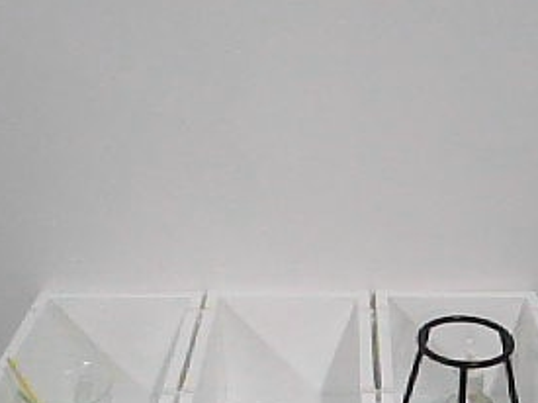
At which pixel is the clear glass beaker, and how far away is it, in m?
(75, 392), 0.922 m
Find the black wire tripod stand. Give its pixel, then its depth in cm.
(460, 364), 92.3 cm
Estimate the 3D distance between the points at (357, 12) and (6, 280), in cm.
41.3
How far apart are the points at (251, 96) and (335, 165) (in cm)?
9.6
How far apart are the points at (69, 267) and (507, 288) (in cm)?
41.2
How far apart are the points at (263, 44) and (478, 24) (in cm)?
18.3
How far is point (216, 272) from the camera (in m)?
0.906
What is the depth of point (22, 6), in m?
0.811
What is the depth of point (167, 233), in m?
0.888
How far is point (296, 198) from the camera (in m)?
0.877
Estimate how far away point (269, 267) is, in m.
0.905
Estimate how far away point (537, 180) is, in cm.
86.9
